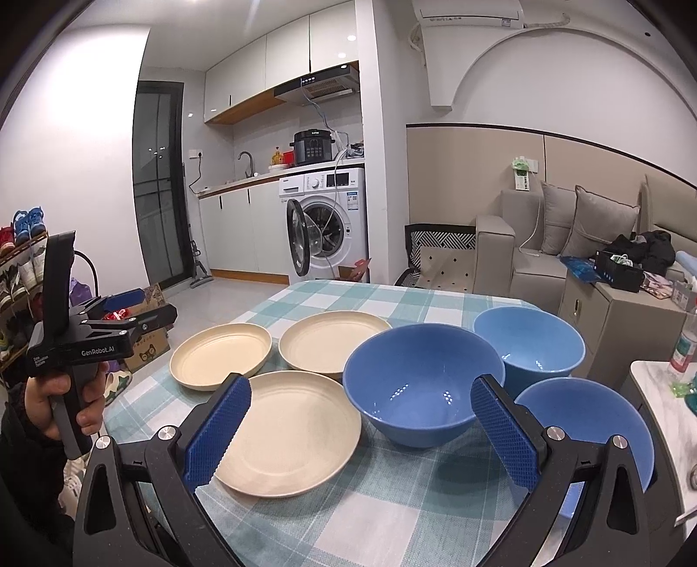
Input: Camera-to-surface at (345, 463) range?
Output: 0.22 metres.
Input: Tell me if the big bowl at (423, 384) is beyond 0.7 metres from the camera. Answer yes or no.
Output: No.
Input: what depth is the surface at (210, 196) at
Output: 2.11 metres.
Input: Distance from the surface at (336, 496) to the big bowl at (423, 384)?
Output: 0.18 metres.
